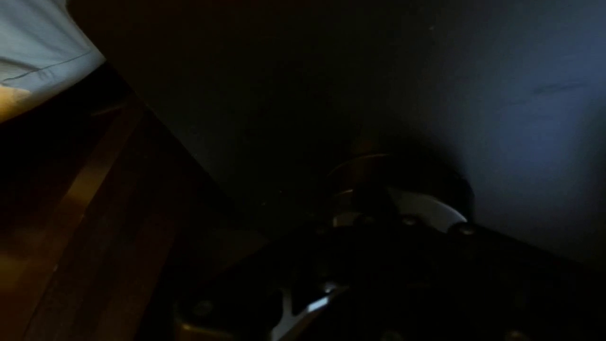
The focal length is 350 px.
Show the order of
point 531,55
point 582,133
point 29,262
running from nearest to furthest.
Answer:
point 531,55, point 582,133, point 29,262

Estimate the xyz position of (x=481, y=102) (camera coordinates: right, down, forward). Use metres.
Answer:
(0.099, -0.039, 0.194)

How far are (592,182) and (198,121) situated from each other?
27.3 cm

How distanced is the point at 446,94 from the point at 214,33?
5.39 inches

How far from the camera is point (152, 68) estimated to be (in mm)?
235

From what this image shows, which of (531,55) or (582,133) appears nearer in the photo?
(531,55)

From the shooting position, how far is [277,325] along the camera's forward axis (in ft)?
0.315

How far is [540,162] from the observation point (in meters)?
0.218

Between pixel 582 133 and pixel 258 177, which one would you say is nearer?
pixel 582 133

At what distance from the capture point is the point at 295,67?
0.206 m

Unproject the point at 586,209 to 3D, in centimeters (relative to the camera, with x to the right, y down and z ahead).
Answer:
(19.6, 2.6, 24.2)

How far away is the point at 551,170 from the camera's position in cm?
22.1

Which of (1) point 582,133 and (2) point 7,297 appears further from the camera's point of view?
(2) point 7,297

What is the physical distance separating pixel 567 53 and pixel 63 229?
42.9 cm

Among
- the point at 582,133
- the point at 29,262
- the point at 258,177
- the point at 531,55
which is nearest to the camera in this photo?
the point at 531,55

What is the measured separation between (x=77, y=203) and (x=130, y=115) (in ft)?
0.423

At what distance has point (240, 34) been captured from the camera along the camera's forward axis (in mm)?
197

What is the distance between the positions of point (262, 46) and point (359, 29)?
2.24 inches

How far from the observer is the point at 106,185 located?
0.376 metres

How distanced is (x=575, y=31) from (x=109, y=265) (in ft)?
1.397

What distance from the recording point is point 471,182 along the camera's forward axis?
0.812 feet

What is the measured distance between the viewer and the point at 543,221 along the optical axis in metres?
0.263

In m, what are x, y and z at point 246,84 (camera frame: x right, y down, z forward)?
(-0.038, -0.057, 0.226)
